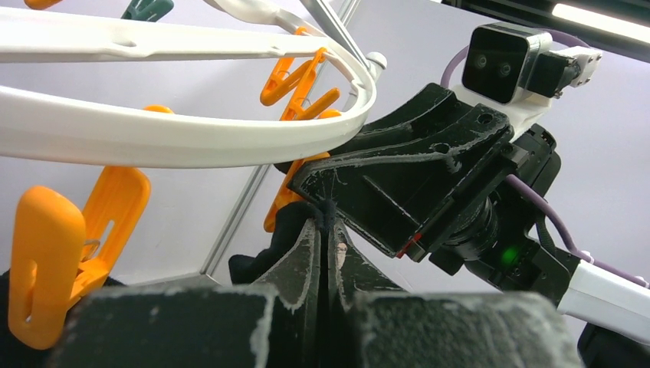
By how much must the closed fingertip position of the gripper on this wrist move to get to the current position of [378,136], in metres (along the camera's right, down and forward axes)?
(0.029, -0.046, 0.036)

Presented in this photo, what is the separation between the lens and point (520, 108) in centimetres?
21.0

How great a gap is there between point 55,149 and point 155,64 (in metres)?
0.556

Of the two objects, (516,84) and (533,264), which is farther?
(533,264)

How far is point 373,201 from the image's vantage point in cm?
17.3

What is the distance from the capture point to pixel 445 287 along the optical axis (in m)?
0.757

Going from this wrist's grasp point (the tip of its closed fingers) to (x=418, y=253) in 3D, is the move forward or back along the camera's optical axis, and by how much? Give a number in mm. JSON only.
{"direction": "forward", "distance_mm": 40}

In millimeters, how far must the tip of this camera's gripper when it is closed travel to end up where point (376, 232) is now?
42

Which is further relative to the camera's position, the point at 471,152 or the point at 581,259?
the point at 581,259

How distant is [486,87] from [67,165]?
22.52 inches

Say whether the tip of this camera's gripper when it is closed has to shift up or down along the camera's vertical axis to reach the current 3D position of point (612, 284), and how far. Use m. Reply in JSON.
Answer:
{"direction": "down", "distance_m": 0.074}

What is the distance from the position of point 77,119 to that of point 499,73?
220 mm

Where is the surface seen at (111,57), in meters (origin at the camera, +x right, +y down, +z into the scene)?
(-0.078, -0.045, 0.116)

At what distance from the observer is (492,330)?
31mm

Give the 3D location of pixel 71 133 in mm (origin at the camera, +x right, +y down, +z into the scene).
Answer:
(-60, -12, 76)

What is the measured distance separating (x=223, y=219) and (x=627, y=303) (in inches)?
32.65

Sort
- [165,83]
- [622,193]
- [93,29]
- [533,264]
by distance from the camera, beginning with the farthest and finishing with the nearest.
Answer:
[622,193]
[165,83]
[533,264]
[93,29]

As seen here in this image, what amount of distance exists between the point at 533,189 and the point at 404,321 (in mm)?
286

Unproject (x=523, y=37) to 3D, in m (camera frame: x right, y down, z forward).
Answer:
(0.113, -0.087, 0.192)

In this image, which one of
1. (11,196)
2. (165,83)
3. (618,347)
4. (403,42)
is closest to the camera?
(618,347)

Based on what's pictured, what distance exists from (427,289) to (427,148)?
0.672 meters

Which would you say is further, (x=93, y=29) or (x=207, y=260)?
(x=207, y=260)

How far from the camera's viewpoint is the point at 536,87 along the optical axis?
0.203 meters

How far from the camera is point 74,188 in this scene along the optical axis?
51.6 centimetres

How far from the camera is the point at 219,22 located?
605mm

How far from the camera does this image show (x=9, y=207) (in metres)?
0.451

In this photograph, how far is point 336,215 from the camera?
150 millimetres
